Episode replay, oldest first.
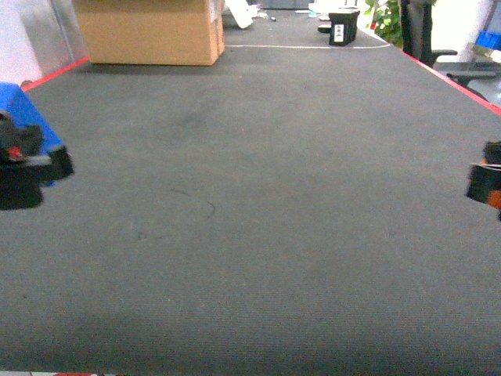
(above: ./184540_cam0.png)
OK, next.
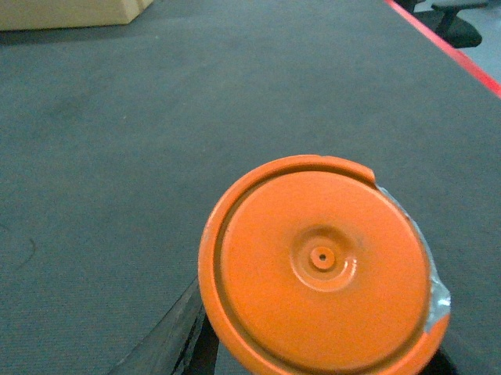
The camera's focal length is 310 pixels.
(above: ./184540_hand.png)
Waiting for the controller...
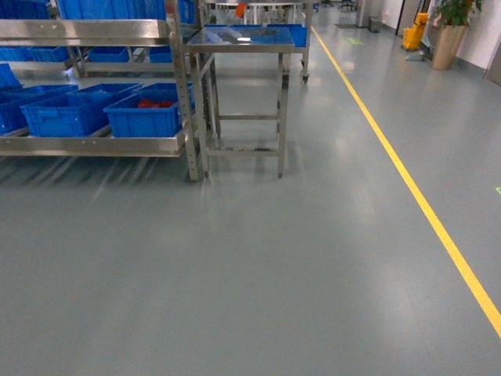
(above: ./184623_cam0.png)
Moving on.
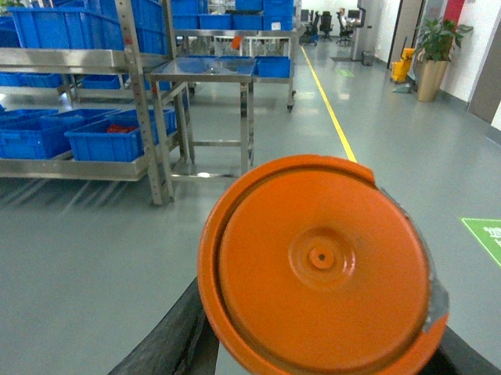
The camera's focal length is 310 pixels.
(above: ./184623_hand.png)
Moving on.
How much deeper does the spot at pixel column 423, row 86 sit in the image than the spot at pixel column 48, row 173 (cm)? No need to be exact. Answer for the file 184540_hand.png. 12
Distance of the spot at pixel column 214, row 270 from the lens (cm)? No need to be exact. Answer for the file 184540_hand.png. 6
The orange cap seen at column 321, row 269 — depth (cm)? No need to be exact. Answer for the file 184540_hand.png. 6
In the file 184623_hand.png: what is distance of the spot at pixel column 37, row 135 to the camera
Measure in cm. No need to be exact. 166
